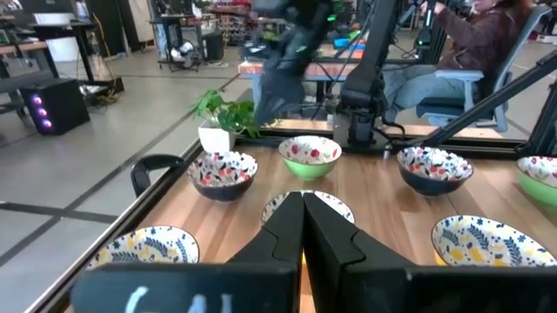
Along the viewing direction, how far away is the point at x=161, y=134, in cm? approx. 276.9 centimetres
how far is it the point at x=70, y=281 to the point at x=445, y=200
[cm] approx. 56.0 centimetres
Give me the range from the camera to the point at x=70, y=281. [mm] approx. 330 millimetres
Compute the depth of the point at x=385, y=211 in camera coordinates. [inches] approx. 18.1 inches
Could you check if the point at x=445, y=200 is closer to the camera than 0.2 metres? no
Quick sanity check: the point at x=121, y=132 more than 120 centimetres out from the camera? yes
